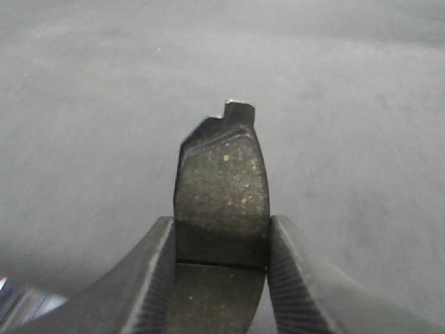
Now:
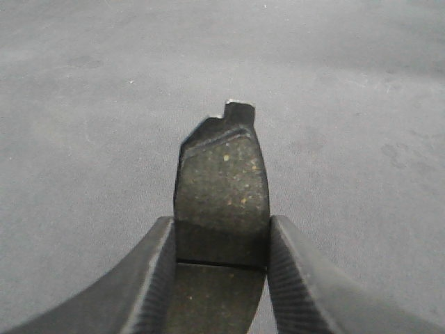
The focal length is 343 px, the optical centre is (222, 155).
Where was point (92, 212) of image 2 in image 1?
[138, 142]
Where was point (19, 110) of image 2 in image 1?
[65, 71]
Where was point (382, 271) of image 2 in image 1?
[371, 178]
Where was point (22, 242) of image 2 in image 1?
[85, 162]
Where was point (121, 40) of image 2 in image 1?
[145, 16]
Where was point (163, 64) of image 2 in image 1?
[185, 35]
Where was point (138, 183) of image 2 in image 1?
[172, 122]
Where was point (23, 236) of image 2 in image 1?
[85, 158]
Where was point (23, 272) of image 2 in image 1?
[89, 181]
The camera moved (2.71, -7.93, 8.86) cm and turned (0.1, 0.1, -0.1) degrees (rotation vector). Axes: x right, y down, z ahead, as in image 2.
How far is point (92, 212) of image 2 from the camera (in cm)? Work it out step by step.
In image 1: (138, 142)
Lens distortion: small
With the camera's turn undone = (138, 142) rotated by (-0.1, -0.1, 0.1) degrees = (137, 142)
Parallax in y = 142 - 212 = -70 px
Pixels from centre = 142 - 155 = -13 px
Depth = (focal length * move down - pixels from centre * move ahead) / parallax = (343 * (-7.93) - (-13) * 8.86) / (-70) = (-2719.99 - (-115.18)) / (-70) = -2604.81 / (-70) = 37.2 cm
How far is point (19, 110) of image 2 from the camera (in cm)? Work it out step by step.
In image 1: (65, 71)
Lens distortion: small
With the camera's turn undone = (65, 71) rotated by (-0.1, -0.1, 0.1) degrees = (64, 71)
Parallax in x = 64 - 19 = 45 px
Pixels from centre = 64 - 222 = -158 px
Depth = (focal length * move right - pixels from centre * move ahead) / parallax = (343 * 2.71 - (-158) * 8.86) / 45 = (929.53 - (-1399.88)) / 45 = 2329.41 / 45 = 51.8 cm
